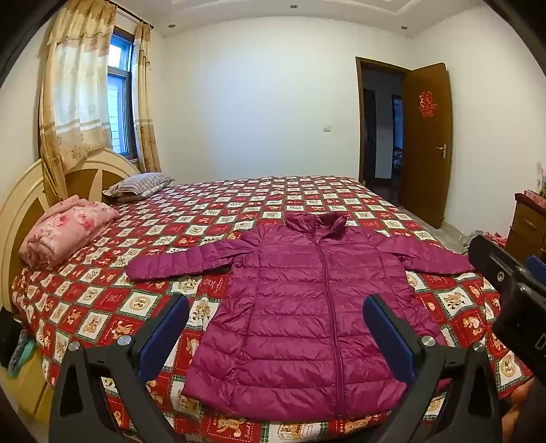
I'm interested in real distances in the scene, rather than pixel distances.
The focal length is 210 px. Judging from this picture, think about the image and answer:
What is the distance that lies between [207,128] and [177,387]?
97.28 inches

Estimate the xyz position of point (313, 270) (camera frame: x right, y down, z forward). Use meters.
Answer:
(0.087, 0.081, 0.459)

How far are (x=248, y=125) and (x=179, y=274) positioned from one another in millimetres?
2140

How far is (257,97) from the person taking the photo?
2002 millimetres

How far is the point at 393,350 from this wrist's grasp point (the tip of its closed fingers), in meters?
0.081

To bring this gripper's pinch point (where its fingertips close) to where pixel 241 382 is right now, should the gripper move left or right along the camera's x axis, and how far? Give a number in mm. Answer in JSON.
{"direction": "left", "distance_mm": 48}

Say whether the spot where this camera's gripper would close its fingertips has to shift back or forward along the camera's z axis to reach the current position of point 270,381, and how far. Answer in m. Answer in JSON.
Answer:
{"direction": "forward", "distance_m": 0.113}

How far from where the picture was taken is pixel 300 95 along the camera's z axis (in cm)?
200.0

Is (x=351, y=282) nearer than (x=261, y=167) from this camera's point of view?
Yes

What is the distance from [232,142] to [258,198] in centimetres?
148.4

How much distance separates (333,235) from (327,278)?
20.5 centimetres

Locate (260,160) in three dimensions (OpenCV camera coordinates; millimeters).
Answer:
(-169, -855, 2322)

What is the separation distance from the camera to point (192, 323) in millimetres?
347

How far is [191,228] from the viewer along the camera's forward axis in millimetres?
762

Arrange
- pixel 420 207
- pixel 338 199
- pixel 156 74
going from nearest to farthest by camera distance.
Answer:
1. pixel 338 199
2. pixel 156 74
3. pixel 420 207

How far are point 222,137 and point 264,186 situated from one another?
1298 mm

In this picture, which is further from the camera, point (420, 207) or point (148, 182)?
point (420, 207)

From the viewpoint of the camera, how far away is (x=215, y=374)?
251mm

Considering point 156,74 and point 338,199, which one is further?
point 156,74

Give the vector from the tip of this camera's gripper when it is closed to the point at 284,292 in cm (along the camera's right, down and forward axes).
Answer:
(1.8, 7.9, 27.1)

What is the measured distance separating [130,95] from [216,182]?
1418mm

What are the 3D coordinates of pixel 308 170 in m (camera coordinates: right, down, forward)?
(0.396, -0.754, 2.385)

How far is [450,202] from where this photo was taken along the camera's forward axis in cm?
172.3

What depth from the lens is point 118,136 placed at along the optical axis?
1.508 m

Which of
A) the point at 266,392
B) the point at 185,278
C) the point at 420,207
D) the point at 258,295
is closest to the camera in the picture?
the point at 266,392

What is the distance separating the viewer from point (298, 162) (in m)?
2.340

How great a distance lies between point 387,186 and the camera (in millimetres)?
3642
